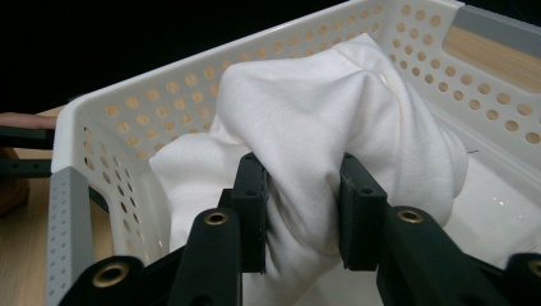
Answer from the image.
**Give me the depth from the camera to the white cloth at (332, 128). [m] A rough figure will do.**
About 0.09 meters.

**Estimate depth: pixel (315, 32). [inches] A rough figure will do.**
About 10 inches.

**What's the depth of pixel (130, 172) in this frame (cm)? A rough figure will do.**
About 23 centimeters.

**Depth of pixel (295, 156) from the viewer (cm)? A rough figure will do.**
About 9 centimeters.

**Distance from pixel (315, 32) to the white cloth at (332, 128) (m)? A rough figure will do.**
About 0.19 meters.

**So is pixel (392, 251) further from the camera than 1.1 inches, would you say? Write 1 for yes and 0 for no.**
1

